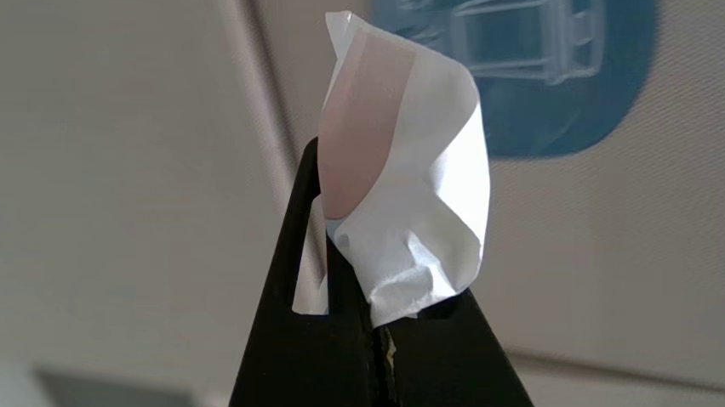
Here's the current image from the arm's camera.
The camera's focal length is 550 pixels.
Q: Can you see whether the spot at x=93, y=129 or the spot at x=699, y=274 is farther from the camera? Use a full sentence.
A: In terms of distance to the camera, between the spot at x=93, y=129 and the spot at x=699, y=274 the larger belongs to the spot at x=93, y=129.
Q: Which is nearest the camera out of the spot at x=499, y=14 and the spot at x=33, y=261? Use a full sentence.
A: Between the spot at x=499, y=14 and the spot at x=33, y=261, the one closer to the camera is the spot at x=499, y=14.
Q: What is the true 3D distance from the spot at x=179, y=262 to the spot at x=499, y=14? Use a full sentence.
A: A string stretched from the spot at x=179, y=262 to the spot at x=499, y=14 would measure 8.3 inches.
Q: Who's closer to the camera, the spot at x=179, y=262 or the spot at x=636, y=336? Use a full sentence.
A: When the spot at x=179, y=262 and the spot at x=636, y=336 are compared by distance to the camera, the closer is the spot at x=636, y=336.
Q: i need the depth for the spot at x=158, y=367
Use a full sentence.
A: The spot at x=158, y=367 appears at a camera distance of 14.7 inches.
